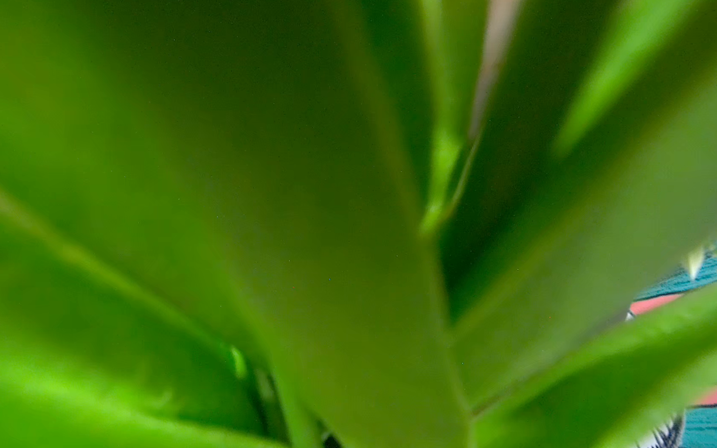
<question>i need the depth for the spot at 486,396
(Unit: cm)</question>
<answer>It's about 10.7 cm away.</answer>
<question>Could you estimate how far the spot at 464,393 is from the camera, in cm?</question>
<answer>Close to 10.2 cm.</answer>
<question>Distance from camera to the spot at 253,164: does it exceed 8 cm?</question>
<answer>nope</answer>
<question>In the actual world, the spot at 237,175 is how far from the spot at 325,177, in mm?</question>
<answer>Somewhere around 14 mm.</answer>
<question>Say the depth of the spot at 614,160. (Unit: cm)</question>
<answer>The depth is 4.9 cm.</answer>
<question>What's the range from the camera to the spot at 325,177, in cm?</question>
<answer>I'd estimate 4.4 cm.</answer>
